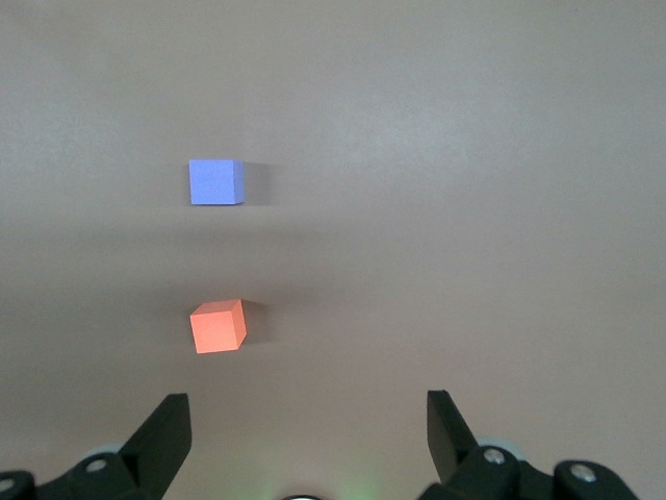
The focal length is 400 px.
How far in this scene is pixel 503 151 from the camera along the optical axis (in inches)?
23.30

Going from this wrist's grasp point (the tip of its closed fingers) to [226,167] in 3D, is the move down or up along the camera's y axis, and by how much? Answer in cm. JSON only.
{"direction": "up", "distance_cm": 17.4}

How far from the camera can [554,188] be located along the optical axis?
0.602 m

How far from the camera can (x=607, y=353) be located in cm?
65.5

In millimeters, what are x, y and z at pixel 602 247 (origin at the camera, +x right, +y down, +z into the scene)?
(413, -7, 619)

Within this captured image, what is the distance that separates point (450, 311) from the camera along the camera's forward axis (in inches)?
25.30

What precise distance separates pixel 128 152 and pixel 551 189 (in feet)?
2.084

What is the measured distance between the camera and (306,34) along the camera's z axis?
0.562 metres

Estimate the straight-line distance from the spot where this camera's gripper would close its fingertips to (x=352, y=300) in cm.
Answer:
47.9

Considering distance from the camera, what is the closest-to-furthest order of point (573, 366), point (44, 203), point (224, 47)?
point (224, 47) < point (44, 203) < point (573, 366)

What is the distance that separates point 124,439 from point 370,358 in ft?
1.485

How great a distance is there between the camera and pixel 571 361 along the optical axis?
659mm

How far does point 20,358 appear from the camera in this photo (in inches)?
26.17

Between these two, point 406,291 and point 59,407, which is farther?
point 59,407

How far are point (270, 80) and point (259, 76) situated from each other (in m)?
0.016

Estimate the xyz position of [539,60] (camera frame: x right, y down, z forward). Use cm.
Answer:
(28.9, -27.0, 56.6)

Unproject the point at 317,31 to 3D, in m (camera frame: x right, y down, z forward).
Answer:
(-0.025, -0.308, 0.561)

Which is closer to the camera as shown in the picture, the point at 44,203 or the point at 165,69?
the point at 165,69

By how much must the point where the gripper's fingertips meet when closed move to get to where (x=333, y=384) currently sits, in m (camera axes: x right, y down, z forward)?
(0.007, 0.162, 0.507)

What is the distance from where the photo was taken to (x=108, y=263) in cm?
63.2

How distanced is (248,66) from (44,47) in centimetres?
29.1

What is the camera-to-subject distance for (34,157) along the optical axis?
59.9 cm

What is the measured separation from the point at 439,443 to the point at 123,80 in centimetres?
63.9

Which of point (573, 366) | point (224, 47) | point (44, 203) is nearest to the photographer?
point (224, 47)

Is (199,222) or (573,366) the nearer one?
(199,222)

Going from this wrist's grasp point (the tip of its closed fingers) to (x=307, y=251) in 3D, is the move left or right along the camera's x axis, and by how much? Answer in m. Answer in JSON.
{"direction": "left", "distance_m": 0.033}

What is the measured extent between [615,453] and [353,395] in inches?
18.48
